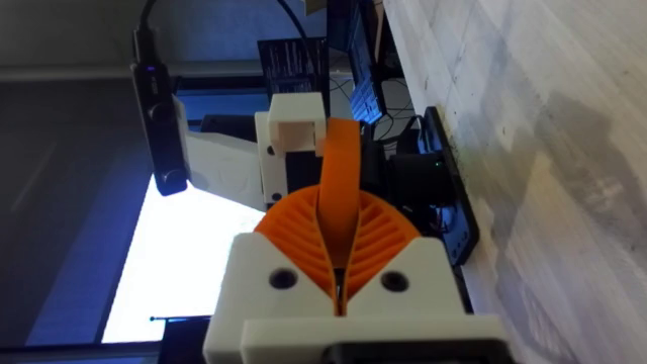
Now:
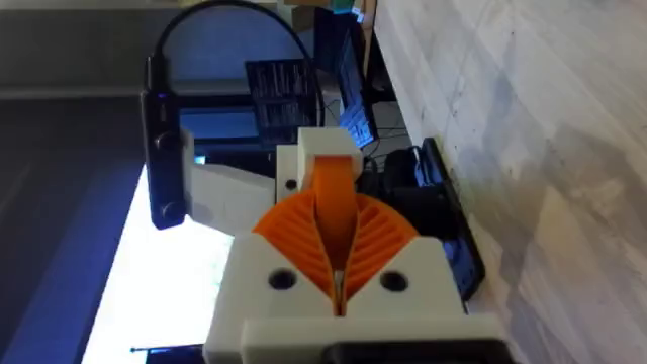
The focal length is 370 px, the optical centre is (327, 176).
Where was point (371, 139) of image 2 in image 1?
[380, 114]
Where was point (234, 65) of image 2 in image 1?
[247, 46]
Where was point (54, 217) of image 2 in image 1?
[76, 195]
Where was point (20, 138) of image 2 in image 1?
[43, 117]
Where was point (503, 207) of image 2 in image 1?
[497, 170]
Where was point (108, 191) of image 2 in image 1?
[127, 170]
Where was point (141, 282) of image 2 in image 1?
[159, 258]
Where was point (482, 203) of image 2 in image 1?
[478, 168]
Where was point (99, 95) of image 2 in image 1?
[117, 76]
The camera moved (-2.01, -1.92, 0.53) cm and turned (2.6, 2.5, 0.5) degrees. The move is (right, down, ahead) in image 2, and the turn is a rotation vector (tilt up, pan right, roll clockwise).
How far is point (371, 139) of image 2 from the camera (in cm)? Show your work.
Match in image 1: (380, 114)
Lens distortion: small
Corrected for the turn = (380, 114) rotated by (-2.6, -2.5, -0.5) degrees = (363, 131)
Disparity in x = 363 − 371 = -8 px, too small to triangulate
Estimated depth ≈ 95.8 cm
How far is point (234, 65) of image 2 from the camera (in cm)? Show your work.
Match in image 1: (247, 46)
Lens distortion: small
Corrected for the turn = (247, 46) rotated by (-2.6, -2.5, -0.5) degrees = (230, 64)
Disparity in x = 230 − 234 = -4 px, too small to triangulate
Estimated depth ≈ 318.6 cm
